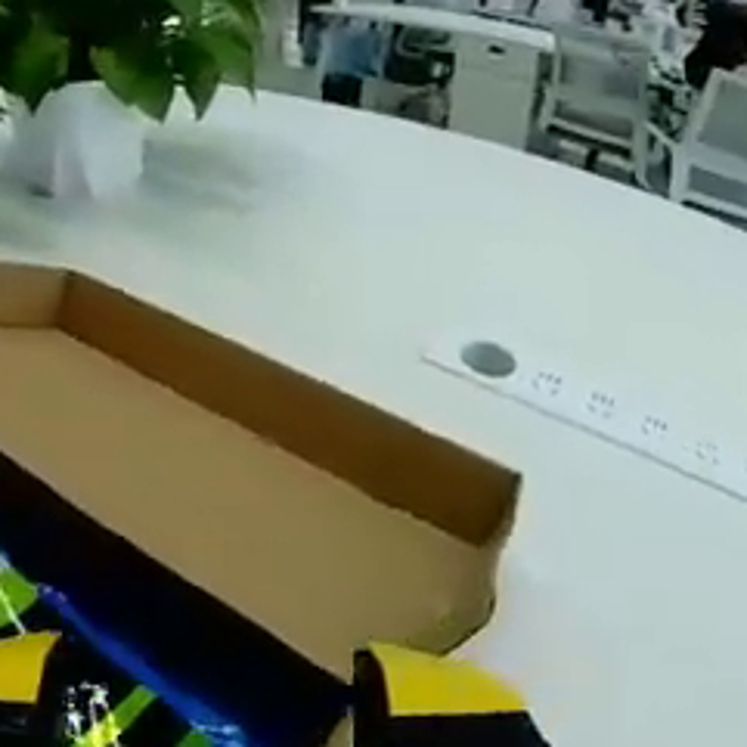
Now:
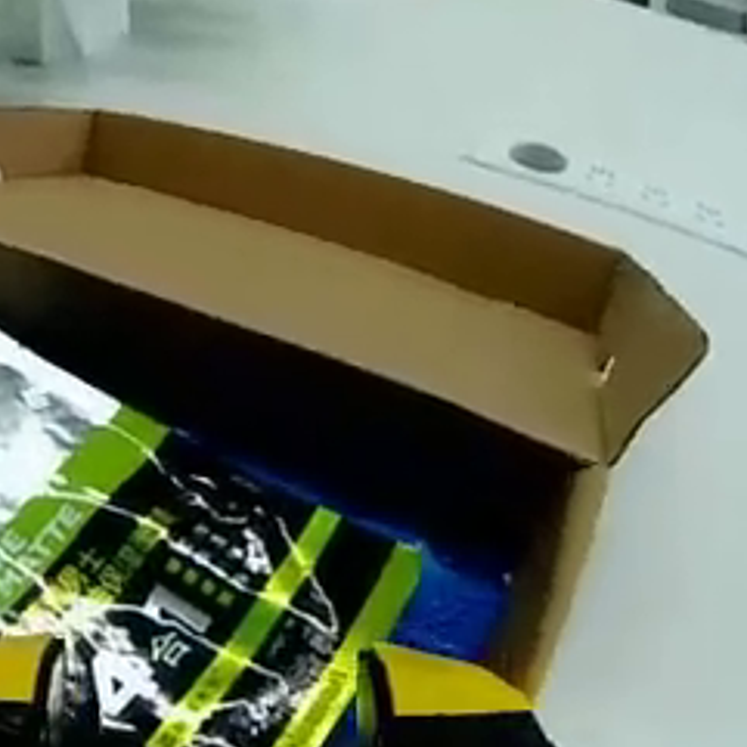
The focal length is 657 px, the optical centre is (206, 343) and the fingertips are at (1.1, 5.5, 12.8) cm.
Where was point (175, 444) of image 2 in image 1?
[40, 610]
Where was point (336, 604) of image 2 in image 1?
out of view
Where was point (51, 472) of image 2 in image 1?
out of view
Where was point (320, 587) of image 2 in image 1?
out of view
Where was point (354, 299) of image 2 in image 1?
[241, 499]
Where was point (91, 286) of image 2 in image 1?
[3, 461]
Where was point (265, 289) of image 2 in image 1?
[156, 483]
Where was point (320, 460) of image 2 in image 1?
[163, 639]
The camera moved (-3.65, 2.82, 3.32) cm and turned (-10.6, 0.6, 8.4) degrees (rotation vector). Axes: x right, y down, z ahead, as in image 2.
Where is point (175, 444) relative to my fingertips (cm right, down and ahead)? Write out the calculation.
Match in image 1: (40, 610)
Lens distortion: too large to triangulate
Estimated depth ≈ 17.4 cm
Right of the camera = (x − centre x) × depth ÷ focal length = (175 − 206) × 17.4 ÷ 657 = -0.8 cm
Down from the camera = (y − centre y) × depth ÷ focal length = (444 − 343) × 17.4 ÷ 657 = 2.7 cm
Offset = (right, down, depth) − fingertips = (-0.8, 2.7, 17.4) − (1.1, 5.5, 12.8) = (-1.9, -2.8, 4.6) cm
Between the fingers? no
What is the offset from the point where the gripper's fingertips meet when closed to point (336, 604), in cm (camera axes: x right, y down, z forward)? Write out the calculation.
Match in image 1: out of view, so can't triangulate
Estimated depth ≈ 13.8 cm
Right of the camera ≈ 2.9 cm
Down from the camera ≈ 5.9 cm
Offset = (right, down, depth) − fingertips = (2.9, 5.9, 13.8) − (1.1, 5.5, 12.8) = (1.8, 0.4, 1.0) cm
Between the fingers? maybe
